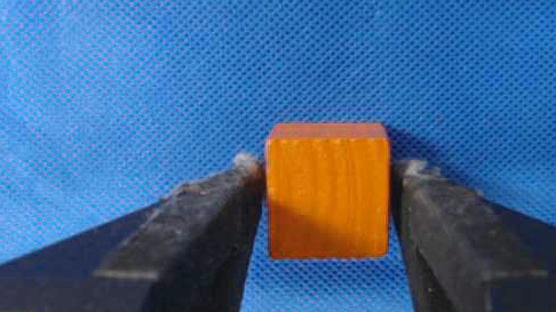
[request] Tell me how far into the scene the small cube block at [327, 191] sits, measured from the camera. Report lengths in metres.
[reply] 0.16 m
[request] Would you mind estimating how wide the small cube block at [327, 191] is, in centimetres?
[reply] 3 cm
